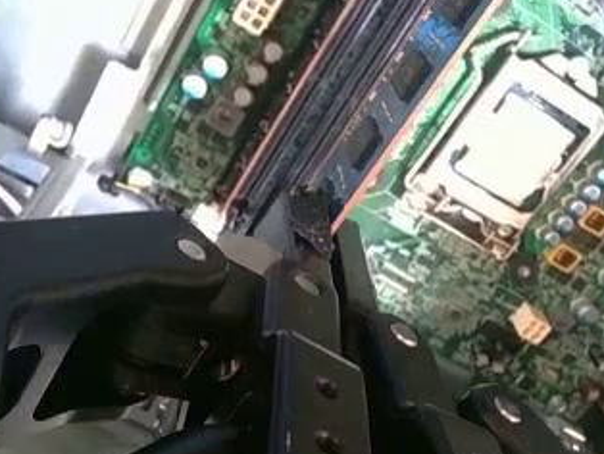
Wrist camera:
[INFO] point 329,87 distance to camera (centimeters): 26.5
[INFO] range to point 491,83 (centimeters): 27.0
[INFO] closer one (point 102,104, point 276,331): point 276,331
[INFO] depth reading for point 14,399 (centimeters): 9.0
